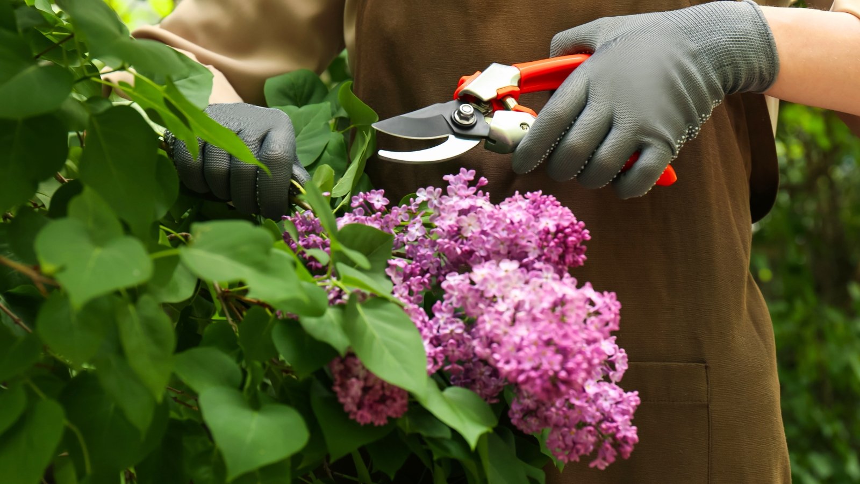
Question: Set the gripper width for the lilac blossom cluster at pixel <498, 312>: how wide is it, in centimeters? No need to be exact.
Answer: 16 centimeters

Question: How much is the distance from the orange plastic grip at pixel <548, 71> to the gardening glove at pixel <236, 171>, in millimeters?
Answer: 240 millimeters

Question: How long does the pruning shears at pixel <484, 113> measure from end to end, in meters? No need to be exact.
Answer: 0.21 meters

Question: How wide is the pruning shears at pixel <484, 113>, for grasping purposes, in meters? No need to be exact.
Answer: 0.06 meters

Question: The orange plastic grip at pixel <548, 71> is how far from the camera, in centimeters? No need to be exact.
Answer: 80 centimeters

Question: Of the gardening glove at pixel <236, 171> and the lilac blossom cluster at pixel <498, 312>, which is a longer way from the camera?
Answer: the gardening glove

